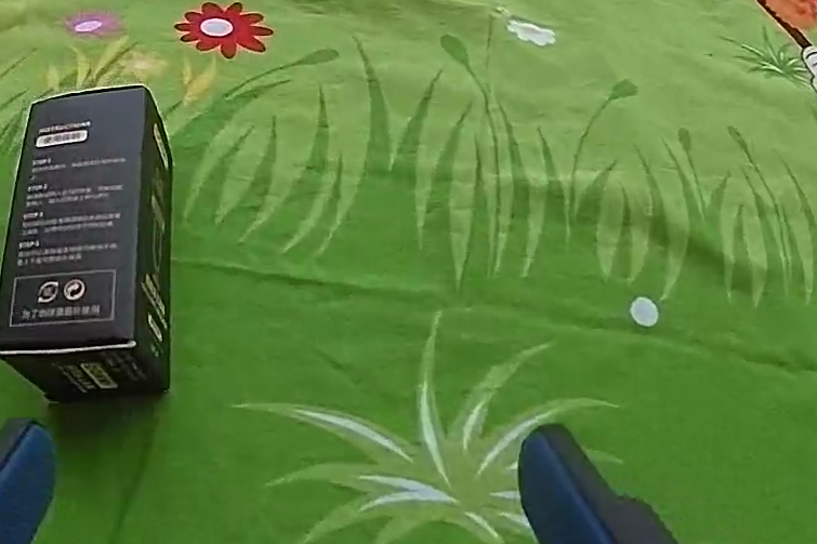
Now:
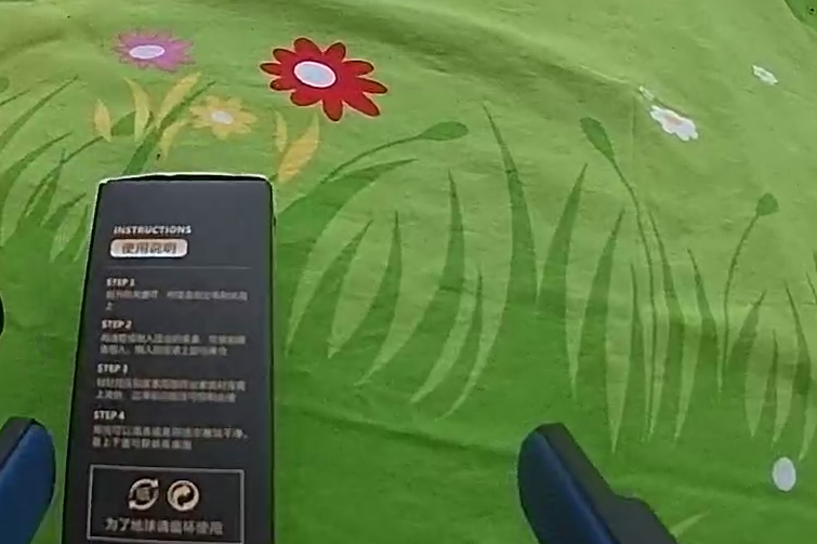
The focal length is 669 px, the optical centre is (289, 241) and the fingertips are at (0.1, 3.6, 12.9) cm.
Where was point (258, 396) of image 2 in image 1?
[129, 223]
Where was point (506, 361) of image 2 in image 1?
[361, 219]
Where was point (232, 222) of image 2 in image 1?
[118, 114]
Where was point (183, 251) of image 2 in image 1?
[83, 137]
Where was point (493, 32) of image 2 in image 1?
out of view
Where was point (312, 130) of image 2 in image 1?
[211, 67]
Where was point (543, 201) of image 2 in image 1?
[400, 100]
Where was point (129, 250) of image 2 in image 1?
[48, 141]
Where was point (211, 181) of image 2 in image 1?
[109, 92]
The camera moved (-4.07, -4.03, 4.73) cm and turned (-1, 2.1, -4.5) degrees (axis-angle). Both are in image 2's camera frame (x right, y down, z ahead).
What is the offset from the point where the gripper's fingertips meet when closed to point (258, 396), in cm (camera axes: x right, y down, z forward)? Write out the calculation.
Match in image 1: (129, 223)
Lens distortion: small
Corrected for the turn = (129, 223) rotated by (1, -2.1, 4.5) degrees = (105, 197)
Parallax in y = 197 - 396 = -199 px
Pixels from centre = 197 - 241 = -44 px
Depth = (focal length × move down - pixels from centre × move ahead) / parallax = (669 × (-4.03) - (-44) × 4.73) / (-199) = (-2696.07 - (-208.12)) / (-199) = -2487.95 / (-199) = 12.5 cm
Right of the camera = (x - centre x) × depth / focal length = (258 - 289) × 12.5 / 669 = -0.6 cm
Down from the camera = (y - centre y) × depth / focal length = (396 - 241) × 12.5 / 669 = 2.9 cm
Offset = (right, down, depth) - fingertips = (-0.6, 2.9, 12.5) - (0.1, 3.6, 12.9) = (-0.7, -0.7, -0.4) cm
Would the fingertips close on that exact spot? yes
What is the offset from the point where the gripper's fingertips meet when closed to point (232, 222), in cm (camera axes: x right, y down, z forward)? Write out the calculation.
Match in image 1: (118, 114)
Lens distortion: small
Corrected for the turn = (118, 114) rotated by (1, -2.1, 4.5) degrees = (102, 86)
Parallax in y = 86 - 222 = -136 px
Pixels from centre = 86 - 241 = -155 px
Depth = (focal length × move down - pixels from centre × move ahead) / parallax = (669 × (-4.03) - (-155) × 4.73) / (-136) = (-2696.07 - (-733.15)) / (-136) = -1962.92 / (-136) = 14.4 cm
Right of the camera = (x - centre x) × depth / focal length = (232 - 289) × 14.4 / 669 = -1.2 cm
Down from the camera = (y - centre y) × depth / focal length = (222 - 241) × 14.4 / 669 = -0.4 cm
Offset = (right, down, depth) - fingertips = (-1.2, -0.4, 14.4) - (0.1, 3.6, 12.9) = (-1.3, -4.0, 1.5) cm
Would the fingertips close on that exact spot? no
